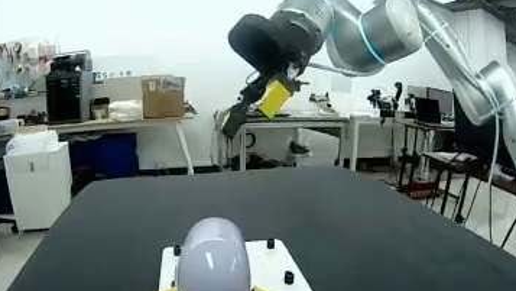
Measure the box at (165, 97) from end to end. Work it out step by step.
True span ≈ 34.9 cm
Endpoints: (142, 97), (184, 97)
Span in pixels = 184 − 142 = 42 px
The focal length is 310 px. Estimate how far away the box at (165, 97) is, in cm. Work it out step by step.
Distance from the camera = focal length × true span ÷ span in pixels = 310 × 34.9 ÷ 42 = 257.6 cm
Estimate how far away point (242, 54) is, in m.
0.42
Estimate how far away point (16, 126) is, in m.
2.38
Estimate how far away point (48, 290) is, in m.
0.30
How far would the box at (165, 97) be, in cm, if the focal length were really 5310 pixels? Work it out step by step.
Distance from the camera = focal length × true span ÷ span in pixels = 5310 × 34.9 ÷ 42 = 4412.4 cm
